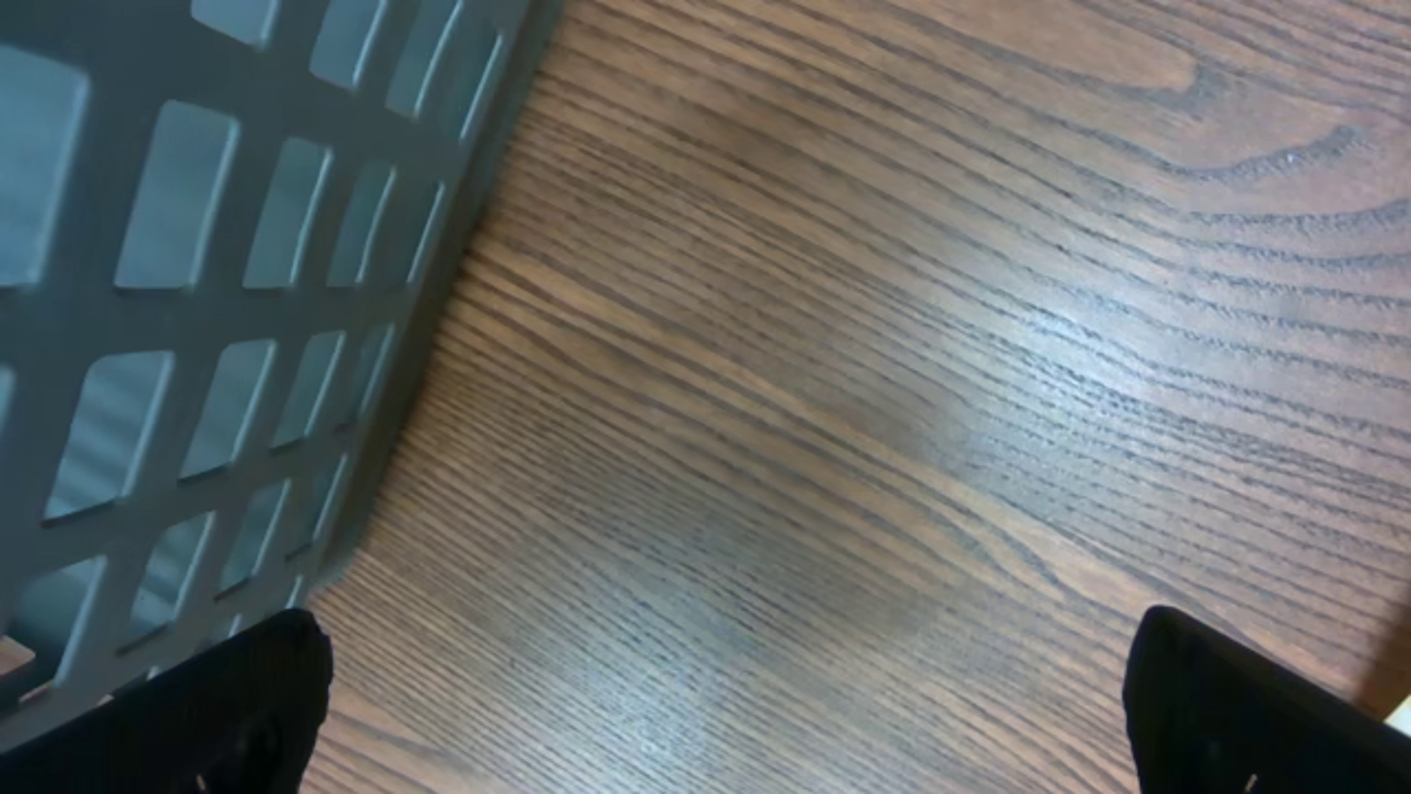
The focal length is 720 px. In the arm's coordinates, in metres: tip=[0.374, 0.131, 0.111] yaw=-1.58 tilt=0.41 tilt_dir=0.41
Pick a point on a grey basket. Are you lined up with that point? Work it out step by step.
Grey basket: at (252, 142)
Spot straight below the gripper: (777, 480)
Gap right in the image ≈ -0.083 m
Gap up in the image ≈ 0.074 m
Image right, in the arm's axes = (cos(yaw), sin(yaw)) = (cos(-1.58), sin(-1.58)) = (-0.009, -1.000)
Image up, in the arm's axes = (-sin(yaw), cos(yaw)) = (1.000, -0.009)
Move = gap right × image right + gap up × image up = -0.083 × (-0.009, -1.000) + 0.074 × (1.000, -0.009) = (0.075, 0.082) m
New position = tip + move = (0.374, 0.131) + (0.075, 0.082) = (0.449, 0.213) m
Length of the move = √(0.075² + 0.082²) = 0.111 m
Lined up (within 0.02 m)? 0.111 ≥ 0.02, so no
